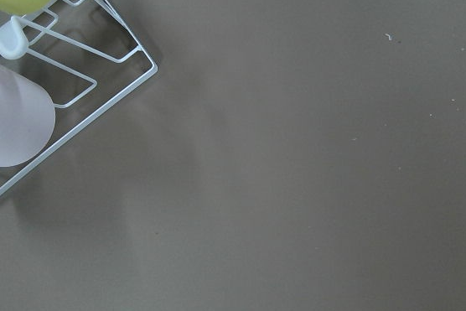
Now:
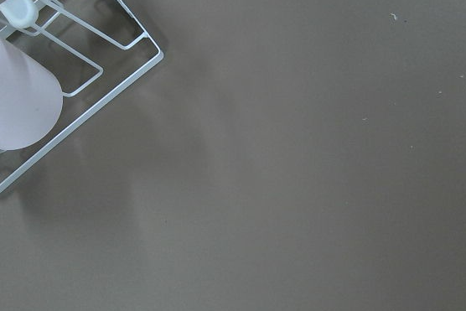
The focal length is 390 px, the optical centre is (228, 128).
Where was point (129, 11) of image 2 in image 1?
[124, 23]
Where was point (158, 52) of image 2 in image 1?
[152, 66]
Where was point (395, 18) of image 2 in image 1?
[389, 38]
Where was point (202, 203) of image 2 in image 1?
[192, 216]
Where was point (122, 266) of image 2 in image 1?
[113, 274]
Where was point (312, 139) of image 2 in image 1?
[301, 157]
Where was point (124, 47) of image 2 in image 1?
[118, 60]
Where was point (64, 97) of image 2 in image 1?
[58, 109]
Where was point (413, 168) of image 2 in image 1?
[400, 189]
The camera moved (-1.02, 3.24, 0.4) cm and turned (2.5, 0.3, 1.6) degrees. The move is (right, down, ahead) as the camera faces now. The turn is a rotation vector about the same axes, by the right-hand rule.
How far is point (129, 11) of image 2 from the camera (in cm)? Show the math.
Match in image 1: (124, 23)
Lens distortion: small
With the camera's turn undone = (124, 23) rotated by (-2.5, -0.3, -1.6) degrees = (120, 44)
Parallax in y = 44 - 11 = 33 px
Pixels from centre = 44 - 128 = -84 px
Depth = (focal length * move down - pixels from centre * move ahead) / parallax = (390 * 3.24 - (-84) * 0.4) / 33 = (1263.6 - (-33.6)) / 33 = 1297.2 / 33 = 39.3 cm
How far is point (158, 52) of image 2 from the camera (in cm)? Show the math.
Match in image 1: (152, 66)
Lens distortion: small
With the camera's turn undone = (152, 66) rotated by (-2.5, -0.3, -1.6) degrees = (149, 85)
Parallax in y = 85 - 52 = 33 px
Pixels from centre = 85 - 128 = -43 px
Depth = (focal length * move down - pixels from centre * move ahead) / parallax = (390 * 3.24 - (-43) * 0.4) / 33 = (1263.6 - (-17.2)) / 33 = 1280.8 / 33 = 38.8 cm
